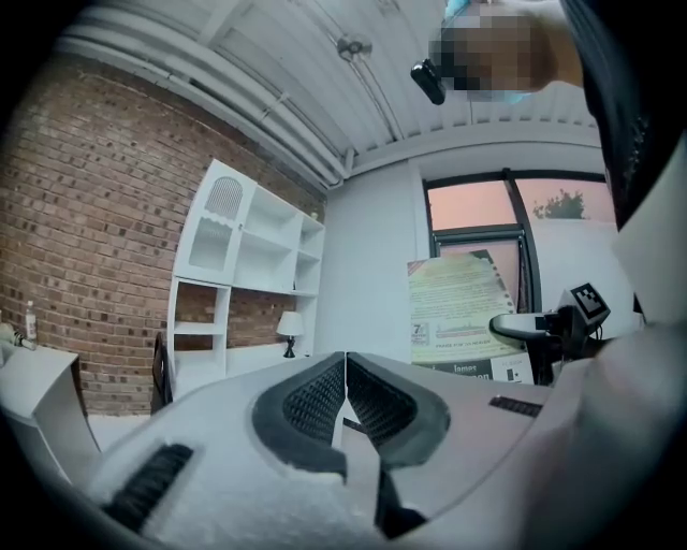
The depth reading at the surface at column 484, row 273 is 23 cm.
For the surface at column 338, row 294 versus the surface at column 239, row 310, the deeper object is the surface at column 338, row 294.
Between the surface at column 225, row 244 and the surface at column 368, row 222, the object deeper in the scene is the surface at column 368, row 222.
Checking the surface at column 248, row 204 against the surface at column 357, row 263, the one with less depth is the surface at column 248, row 204.
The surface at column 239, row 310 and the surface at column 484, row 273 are 135 cm apart.
